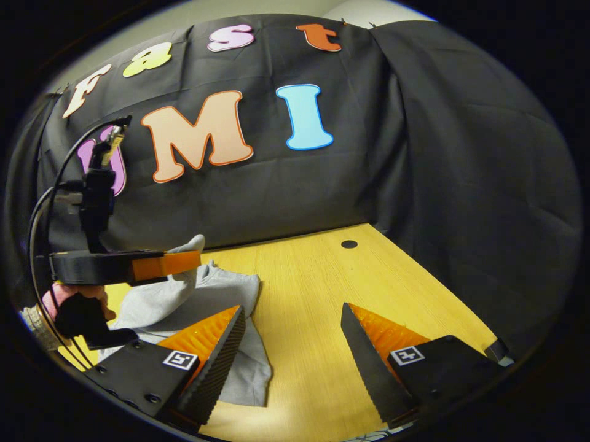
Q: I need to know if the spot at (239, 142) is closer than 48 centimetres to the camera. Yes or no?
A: No.
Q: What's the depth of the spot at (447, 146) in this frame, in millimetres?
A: Approx. 602 millimetres.
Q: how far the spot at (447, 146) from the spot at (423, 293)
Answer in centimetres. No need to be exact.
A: Approx. 71 centimetres.
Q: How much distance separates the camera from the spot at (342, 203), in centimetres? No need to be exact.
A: Approx. 75 centimetres.
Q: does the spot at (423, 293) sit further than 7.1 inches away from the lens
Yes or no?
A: Yes.
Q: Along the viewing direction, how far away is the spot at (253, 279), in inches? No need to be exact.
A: Approx. 18 inches.
